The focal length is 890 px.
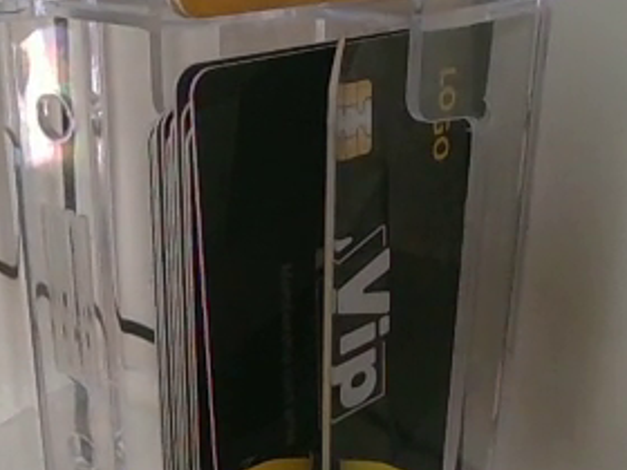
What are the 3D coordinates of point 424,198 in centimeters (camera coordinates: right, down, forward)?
(1.6, -0.6, 13.2)

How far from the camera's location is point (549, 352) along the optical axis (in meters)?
0.151

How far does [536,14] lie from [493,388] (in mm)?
66

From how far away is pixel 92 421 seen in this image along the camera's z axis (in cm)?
23.8

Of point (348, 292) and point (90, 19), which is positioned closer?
point (348, 292)

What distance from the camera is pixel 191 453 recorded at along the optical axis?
0.124 m

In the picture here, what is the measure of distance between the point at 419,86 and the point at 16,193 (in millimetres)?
138

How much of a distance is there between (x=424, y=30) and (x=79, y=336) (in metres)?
0.142

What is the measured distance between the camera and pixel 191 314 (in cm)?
11.5

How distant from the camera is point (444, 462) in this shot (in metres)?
0.159

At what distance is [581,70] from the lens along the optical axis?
0.132m

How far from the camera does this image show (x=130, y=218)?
20.3 cm

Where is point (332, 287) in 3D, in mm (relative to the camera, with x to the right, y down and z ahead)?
(3, 7, 123)

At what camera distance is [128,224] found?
204 millimetres

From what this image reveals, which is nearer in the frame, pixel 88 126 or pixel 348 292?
pixel 348 292

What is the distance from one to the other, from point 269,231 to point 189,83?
0.024 meters

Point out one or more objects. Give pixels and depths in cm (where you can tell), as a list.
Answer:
- thin black credit card (332,294): 12.4 cm
- clear plastic box (72,204)

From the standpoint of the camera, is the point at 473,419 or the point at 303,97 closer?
the point at 303,97
